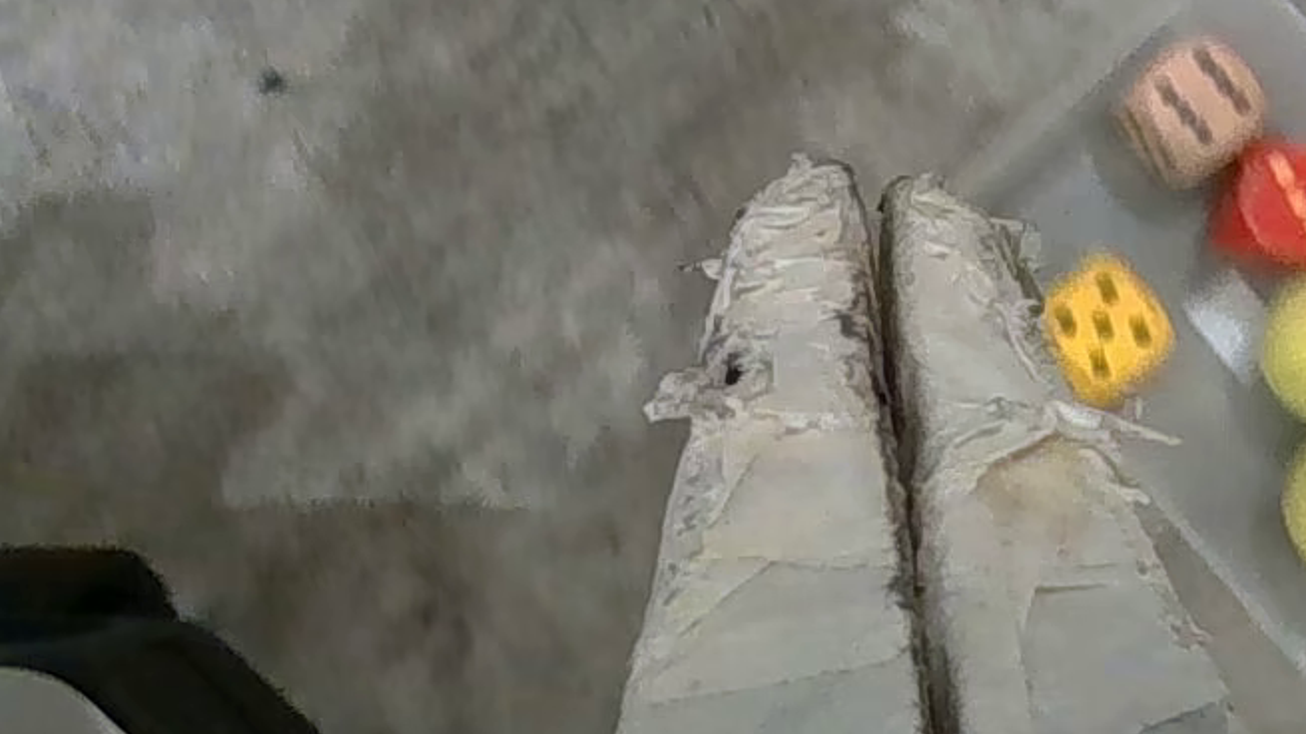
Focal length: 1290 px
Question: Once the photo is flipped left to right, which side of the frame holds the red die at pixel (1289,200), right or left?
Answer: left

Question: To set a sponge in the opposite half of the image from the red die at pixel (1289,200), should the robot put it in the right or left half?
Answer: left

